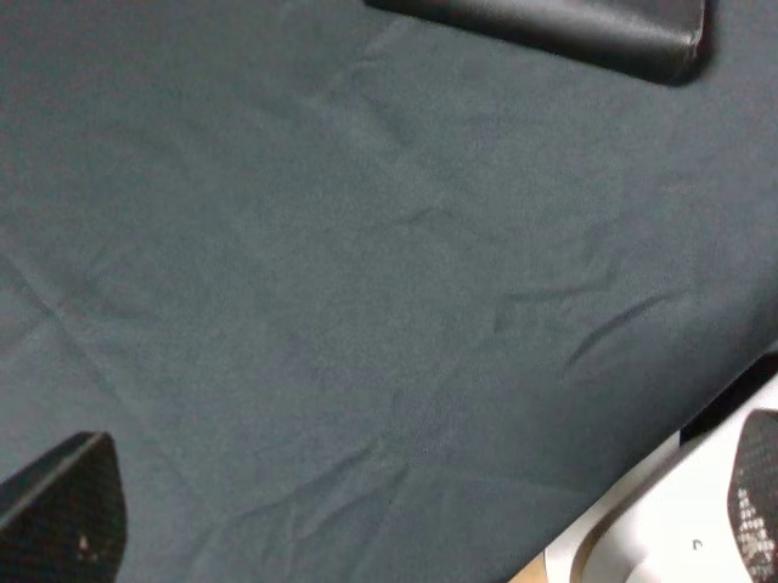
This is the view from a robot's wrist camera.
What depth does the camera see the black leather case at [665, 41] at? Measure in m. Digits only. 0.358
